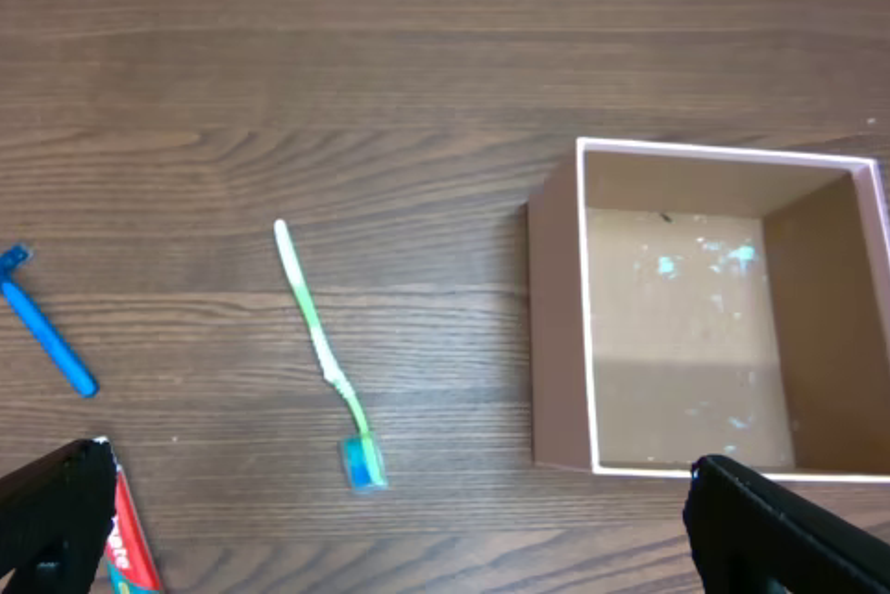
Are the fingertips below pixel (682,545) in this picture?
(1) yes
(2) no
2
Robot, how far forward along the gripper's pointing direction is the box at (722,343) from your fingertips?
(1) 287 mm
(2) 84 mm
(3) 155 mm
1
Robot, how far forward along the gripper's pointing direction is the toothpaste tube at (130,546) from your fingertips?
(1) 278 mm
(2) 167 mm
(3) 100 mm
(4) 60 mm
2
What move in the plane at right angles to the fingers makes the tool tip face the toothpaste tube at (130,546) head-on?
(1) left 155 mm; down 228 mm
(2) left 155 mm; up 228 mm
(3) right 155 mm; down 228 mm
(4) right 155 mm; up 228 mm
1
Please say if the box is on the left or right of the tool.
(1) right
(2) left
1
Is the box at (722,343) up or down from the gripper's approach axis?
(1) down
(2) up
1
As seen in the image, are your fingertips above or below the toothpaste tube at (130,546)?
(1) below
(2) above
2
